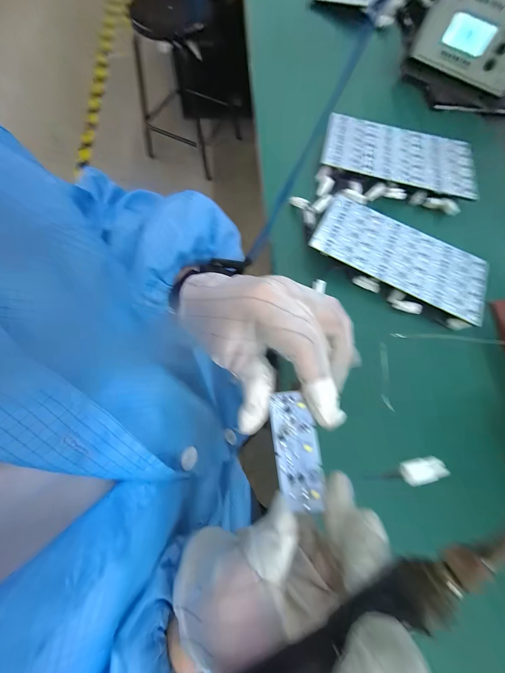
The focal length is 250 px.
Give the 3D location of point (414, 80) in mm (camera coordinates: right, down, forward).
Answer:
(258, -408, 394)

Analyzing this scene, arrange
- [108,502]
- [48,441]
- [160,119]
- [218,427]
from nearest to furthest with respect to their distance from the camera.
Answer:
[48,441], [108,502], [218,427], [160,119]

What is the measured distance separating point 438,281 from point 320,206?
0.528 ft

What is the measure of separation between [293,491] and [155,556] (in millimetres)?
116

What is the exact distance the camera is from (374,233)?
288mm

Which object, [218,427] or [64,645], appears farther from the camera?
[218,427]

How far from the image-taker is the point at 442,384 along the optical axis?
241 millimetres

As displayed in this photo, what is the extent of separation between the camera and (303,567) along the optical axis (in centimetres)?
14.0

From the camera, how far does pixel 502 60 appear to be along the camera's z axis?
13.28 inches

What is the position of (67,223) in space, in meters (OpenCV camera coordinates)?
(-0.117, -0.072, 0.158)

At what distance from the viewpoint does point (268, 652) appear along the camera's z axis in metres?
0.113

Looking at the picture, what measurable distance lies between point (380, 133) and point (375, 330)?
278mm

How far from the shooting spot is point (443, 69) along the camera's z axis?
37.6 centimetres

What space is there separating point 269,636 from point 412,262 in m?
0.326

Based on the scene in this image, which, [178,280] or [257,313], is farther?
[178,280]

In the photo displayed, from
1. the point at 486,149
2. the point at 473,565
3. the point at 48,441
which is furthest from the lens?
the point at 486,149

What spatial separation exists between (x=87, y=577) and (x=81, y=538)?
0.077 ft

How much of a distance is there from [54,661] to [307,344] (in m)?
0.206

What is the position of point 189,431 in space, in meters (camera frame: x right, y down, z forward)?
(-0.057, 0.086, 0.224)

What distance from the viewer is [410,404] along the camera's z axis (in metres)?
0.245

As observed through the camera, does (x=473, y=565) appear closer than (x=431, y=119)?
Yes

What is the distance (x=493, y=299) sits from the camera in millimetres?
285

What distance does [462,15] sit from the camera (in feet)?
1.056
